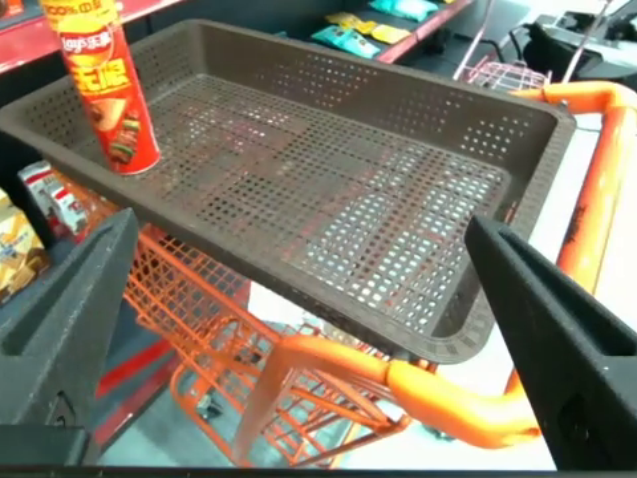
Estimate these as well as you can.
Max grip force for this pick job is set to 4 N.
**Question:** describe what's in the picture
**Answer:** A gripper is held over a dark perforated basket with a red and yellow canister in it, resting on an orange shopping cart beside shelves of snacks.

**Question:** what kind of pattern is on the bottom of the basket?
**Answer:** a grid of small holes

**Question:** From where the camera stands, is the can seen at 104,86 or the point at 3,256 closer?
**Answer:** the can seen at 104,86

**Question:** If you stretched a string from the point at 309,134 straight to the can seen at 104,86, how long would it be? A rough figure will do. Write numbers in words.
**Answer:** twenty-five centimetres

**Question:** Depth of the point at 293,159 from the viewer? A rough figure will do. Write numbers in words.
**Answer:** fifty-three centimetres

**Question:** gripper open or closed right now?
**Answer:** open

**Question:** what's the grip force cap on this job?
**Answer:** 4 N

